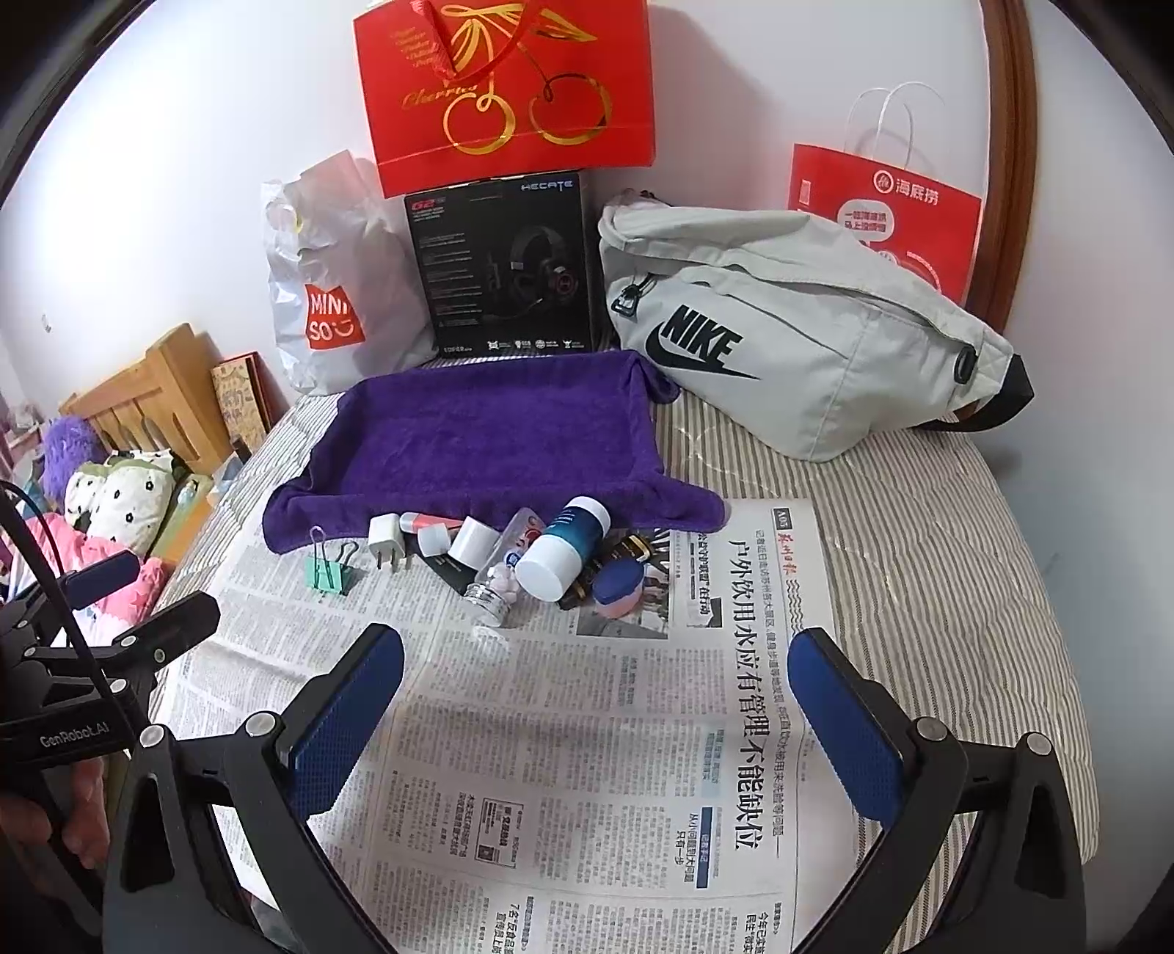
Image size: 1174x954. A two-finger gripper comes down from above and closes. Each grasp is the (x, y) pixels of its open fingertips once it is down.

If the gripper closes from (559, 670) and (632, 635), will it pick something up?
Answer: No

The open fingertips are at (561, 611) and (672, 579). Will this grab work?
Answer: No

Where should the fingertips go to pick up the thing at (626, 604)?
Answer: [[620, 554], [626, 641]]

